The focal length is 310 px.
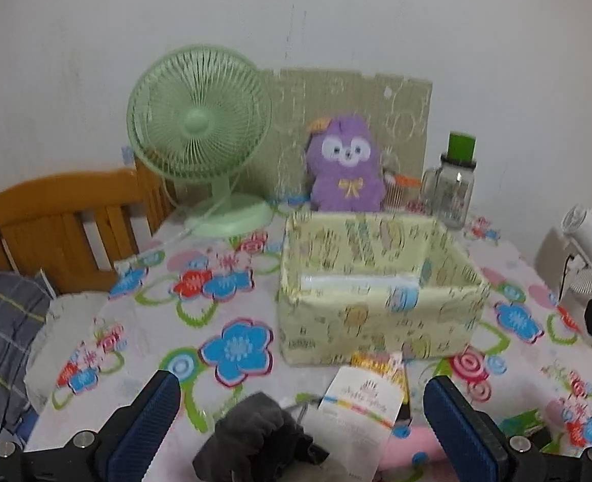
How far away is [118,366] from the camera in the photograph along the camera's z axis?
0.29 m

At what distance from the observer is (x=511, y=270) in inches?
17.85

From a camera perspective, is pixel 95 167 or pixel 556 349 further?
pixel 95 167

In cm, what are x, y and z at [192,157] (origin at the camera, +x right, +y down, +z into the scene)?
(-15.2, -12.7, 43.8)

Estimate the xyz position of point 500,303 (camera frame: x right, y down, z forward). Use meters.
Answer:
(0.298, 0.080, 0.379)

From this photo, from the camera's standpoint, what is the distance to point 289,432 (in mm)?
168

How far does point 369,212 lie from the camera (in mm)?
574

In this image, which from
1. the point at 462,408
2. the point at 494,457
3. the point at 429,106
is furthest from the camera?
the point at 429,106

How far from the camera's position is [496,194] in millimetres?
678

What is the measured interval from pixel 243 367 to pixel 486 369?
269 mm

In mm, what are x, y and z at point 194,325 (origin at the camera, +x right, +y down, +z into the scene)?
(-124, 100, 357)

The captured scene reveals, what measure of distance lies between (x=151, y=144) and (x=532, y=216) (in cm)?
91.6

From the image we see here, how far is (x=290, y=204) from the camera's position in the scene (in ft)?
2.21

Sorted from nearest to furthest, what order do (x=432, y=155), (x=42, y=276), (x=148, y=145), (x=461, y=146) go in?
1. (x=148, y=145)
2. (x=461, y=146)
3. (x=432, y=155)
4. (x=42, y=276)

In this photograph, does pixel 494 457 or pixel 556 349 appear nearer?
pixel 494 457

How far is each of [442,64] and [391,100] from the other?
15.2cm

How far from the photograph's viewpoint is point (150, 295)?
0.41 meters

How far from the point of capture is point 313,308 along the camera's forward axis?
0.816 feet

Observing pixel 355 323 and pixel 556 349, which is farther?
pixel 556 349

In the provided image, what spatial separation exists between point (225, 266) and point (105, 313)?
196 mm

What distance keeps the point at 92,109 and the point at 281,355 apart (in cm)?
70.2

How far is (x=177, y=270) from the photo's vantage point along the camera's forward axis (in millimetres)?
461

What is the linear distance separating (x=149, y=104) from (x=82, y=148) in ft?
1.30
